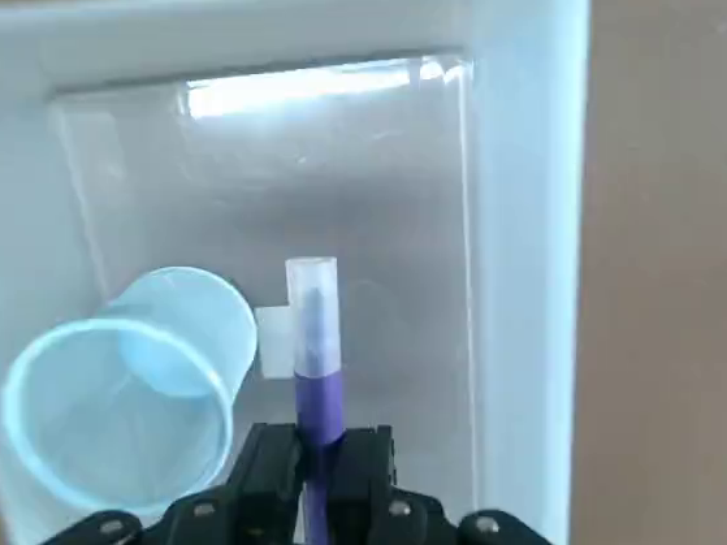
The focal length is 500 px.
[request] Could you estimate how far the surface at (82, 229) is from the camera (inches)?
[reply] 10.6in.
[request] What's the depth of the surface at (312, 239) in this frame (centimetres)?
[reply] 28.0cm.
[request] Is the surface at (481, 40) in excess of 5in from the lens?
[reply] Yes.
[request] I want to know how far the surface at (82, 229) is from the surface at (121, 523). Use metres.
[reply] 0.217m.
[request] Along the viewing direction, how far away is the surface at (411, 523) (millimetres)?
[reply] 95mm.
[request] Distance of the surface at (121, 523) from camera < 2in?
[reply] No.
